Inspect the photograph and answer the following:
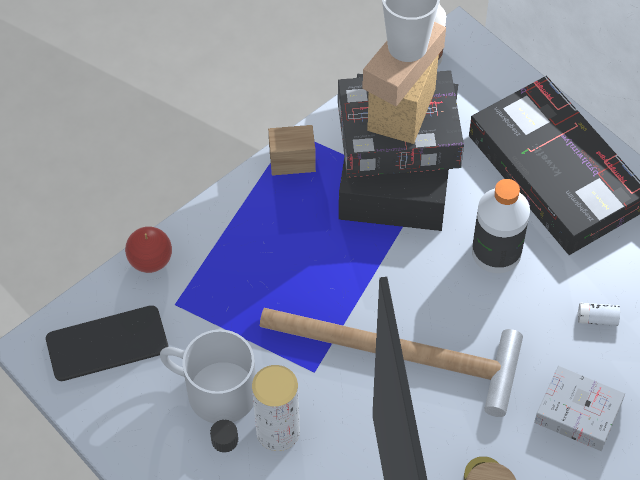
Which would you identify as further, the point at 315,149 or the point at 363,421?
the point at 315,149

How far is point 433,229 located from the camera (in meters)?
2.080

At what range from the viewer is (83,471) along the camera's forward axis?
2787mm

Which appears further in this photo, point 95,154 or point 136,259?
point 95,154

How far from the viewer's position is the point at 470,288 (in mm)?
2036

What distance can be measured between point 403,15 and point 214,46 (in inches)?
55.59

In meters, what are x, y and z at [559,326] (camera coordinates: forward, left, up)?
(2.006, -0.304, -0.110)

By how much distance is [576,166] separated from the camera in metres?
2.075

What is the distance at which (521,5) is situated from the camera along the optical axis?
7.548 feet

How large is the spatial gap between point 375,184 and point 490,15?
0.473 metres

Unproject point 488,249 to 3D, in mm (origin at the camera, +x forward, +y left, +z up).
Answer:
(2005, -214, -12)

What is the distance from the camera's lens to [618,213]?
204.6cm

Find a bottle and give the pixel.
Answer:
[500,228]

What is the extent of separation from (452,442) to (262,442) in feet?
0.759

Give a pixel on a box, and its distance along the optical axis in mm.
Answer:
(579, 408), 1914 mm

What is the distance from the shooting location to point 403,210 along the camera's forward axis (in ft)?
6.727

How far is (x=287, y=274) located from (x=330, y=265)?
0.188 ft

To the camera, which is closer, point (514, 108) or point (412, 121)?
point (412, 121)

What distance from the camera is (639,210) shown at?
2.080 metres
